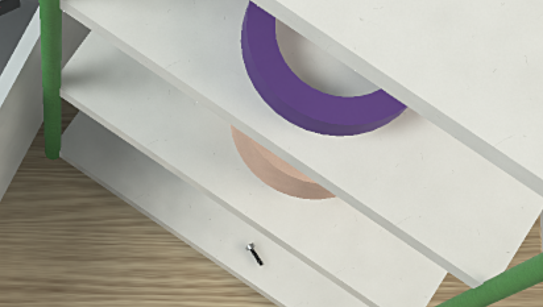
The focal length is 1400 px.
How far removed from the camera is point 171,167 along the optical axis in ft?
3.105

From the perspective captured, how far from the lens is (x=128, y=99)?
0.947 meters

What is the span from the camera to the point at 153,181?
1.118 meters

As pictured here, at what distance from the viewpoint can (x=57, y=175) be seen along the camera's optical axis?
1125 mm

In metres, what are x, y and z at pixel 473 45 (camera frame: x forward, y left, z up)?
(0.606, -0.086, 0.046)

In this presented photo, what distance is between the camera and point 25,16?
114.9cm

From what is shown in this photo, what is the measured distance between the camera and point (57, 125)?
102.8cm

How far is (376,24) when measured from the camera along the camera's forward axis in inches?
23.71

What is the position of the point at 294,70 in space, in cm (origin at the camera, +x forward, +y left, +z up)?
(78.0, -1.3, 4.6)

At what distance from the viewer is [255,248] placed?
1117mm

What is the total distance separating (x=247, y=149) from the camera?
0.924 meters
